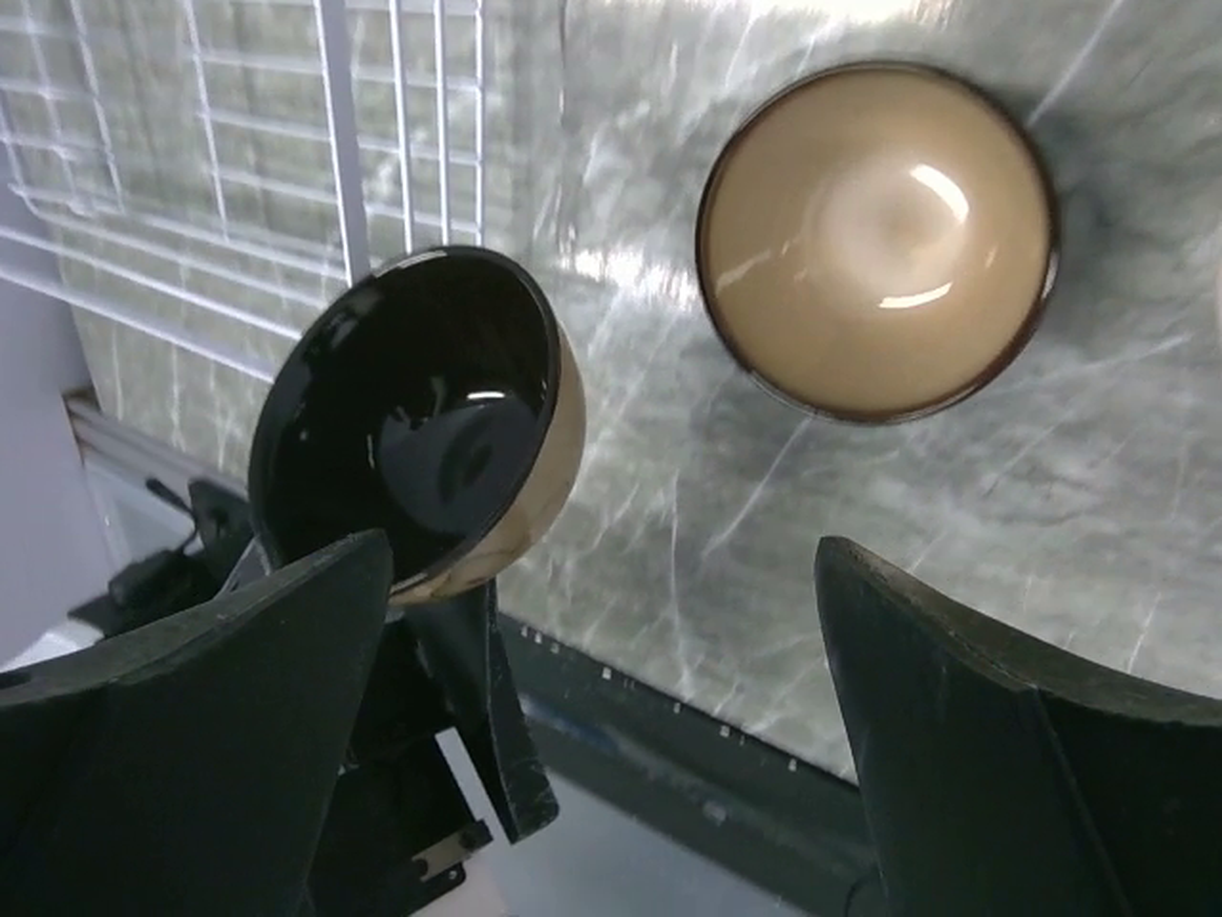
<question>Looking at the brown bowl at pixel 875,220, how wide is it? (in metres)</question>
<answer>~0.109 m</answer>
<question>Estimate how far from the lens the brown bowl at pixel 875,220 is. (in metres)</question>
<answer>~0.273 m</answer>
